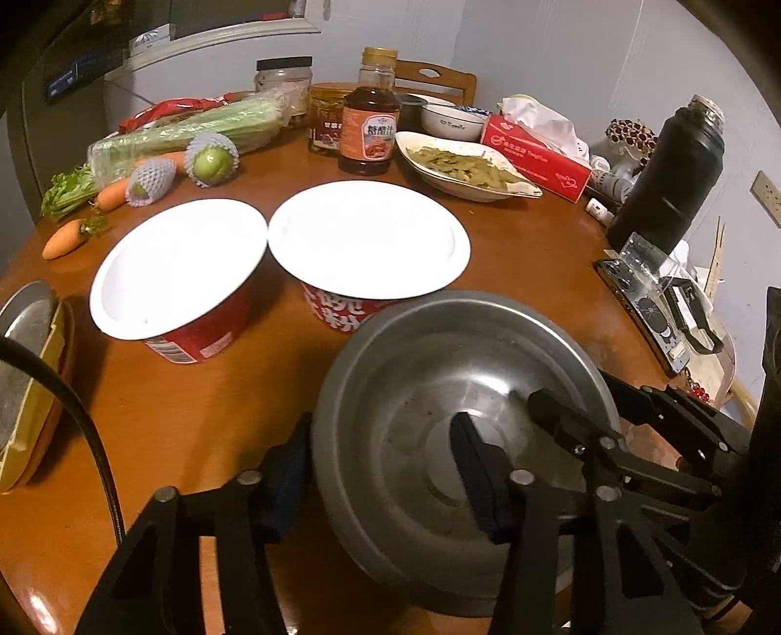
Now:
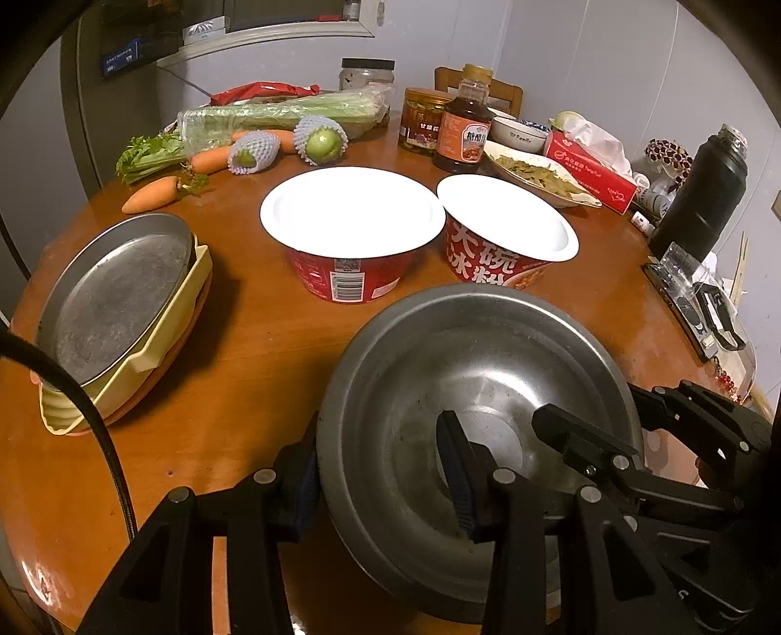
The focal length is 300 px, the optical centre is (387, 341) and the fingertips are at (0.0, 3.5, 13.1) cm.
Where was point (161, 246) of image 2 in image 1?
[43, 311]
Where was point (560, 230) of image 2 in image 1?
[450, 235]
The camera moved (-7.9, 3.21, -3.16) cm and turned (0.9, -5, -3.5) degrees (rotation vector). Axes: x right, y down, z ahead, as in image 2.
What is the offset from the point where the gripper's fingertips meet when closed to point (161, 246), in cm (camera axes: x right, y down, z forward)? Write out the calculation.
Same point in image 1: (43, 311)
Lens distortion: too large to triangulate
Depth ≈ 15.6 cm
Right of the camera ≈ -15.6 cm
Down from the camera ≈ -6.5 cm
Offset = (right, down, depth) - fingertips = (-15.6, -6.5, 15.6) - (0.0, 3.5, 13.1) = (-15.6, -10.0, 2.5) cm
Between the fingers? no
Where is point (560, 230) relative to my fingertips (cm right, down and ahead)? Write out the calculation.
Same point in image 1: (450, 235)
Lens distortion: too large to triangulate
Depth ≈ 19.0 cm
Right of the camera ≈ 13.2 cm
Down from the camera ≈ -8.4 cm
Offset = (right, down, depth) - fingertips = (13.2, -8.4, 19.0) - (0.0, 3.5, 13.1) = (13.2, -11.9, 5.9) cm
Between the fingers? no
